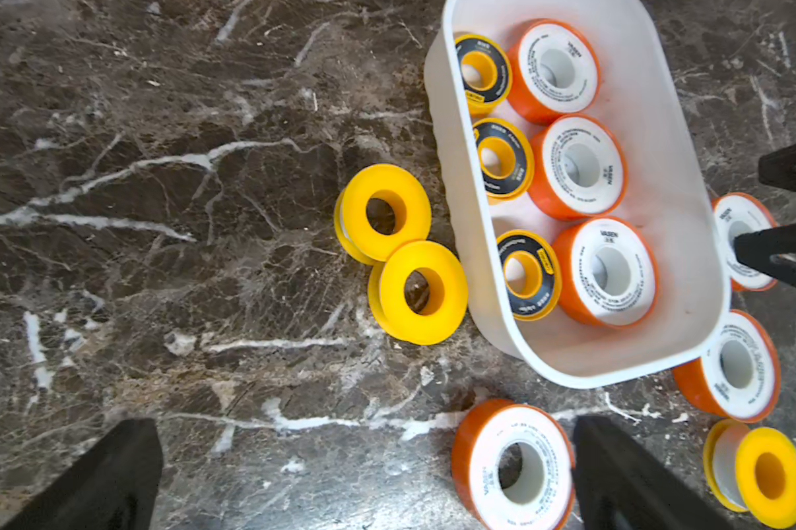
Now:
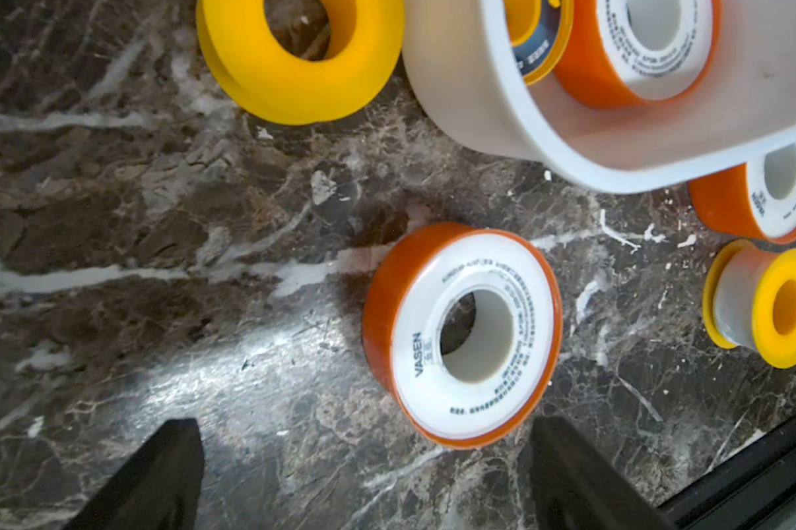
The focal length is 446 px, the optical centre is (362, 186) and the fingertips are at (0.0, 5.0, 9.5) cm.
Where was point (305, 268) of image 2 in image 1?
[418, 423]
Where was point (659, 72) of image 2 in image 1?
[621, 308]
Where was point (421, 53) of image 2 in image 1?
[476, 305]
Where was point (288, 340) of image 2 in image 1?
[409, 468]
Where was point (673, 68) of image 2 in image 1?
[631, 305]
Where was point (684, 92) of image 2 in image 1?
[640, 319]
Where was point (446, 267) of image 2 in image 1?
[498, 427]
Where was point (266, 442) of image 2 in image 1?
out of view
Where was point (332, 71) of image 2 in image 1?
[433, 320]
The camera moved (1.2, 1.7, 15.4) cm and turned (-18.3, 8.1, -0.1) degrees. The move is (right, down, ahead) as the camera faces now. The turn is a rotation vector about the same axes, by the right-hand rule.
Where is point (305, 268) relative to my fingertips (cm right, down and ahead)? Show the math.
In image 1: (418, 423)
Lens distortion: small
Corrected for the turn = (418, 423) rotated by (18.3, -8.1, 0.1) degrees = (351, 261)
Disparity in x = 351 - 305 = 46 px
Pixels from centre = 351 - 362 = -11 px
Depth = (focal length × move right - pixels from centre × move ahead) / disparity = (446 × 1.2 - (-11) × 15.4) / 46 = (535.2 - (-169.4)) / 46 = 704.6 / 46 = 15.3 cm
Right of the camera ≈ -2.0 cm
Down from the camera ≈ 2.6 cm
Offset = (right, down, depth) - fingertips = (-2.0, 2.6, 15.3) - (0.0, 5.0, 9.5) = (-2.0, -2.4, 5.8) cm
If I closed now, would that point be between the fingertips? no
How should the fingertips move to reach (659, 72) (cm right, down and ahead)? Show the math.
In image 1: (621, 308)
Lens distortion: small
Corrected for the turn = (621, 308) rotated by (18.3, -8.1, 0.1) degrees = (535, 160)
Disparity in x = 535 - 659 = -124 px
Pixels from centre = 535 - 362 = 173 px
Depth = (focal length × move right - pixels from centre × move ahead) / disparity = (446 × 1.2 - 173 × 15.4) / (-124) = (535.2 - 2664.2) / (-124) = -2129 / (-124) = 17.2 cm
Right of the camera ≈ 11.5 cm
Down from the camera ≈ -4.1 cm
Offset = (right, down, depth) - fingertips = (11.5, -4.1, 17.2) - (0.0, 5.0, 9.5) = (11.5, -9.1, 7.7) cm
If I closed now, would that point be between the fingertips? no
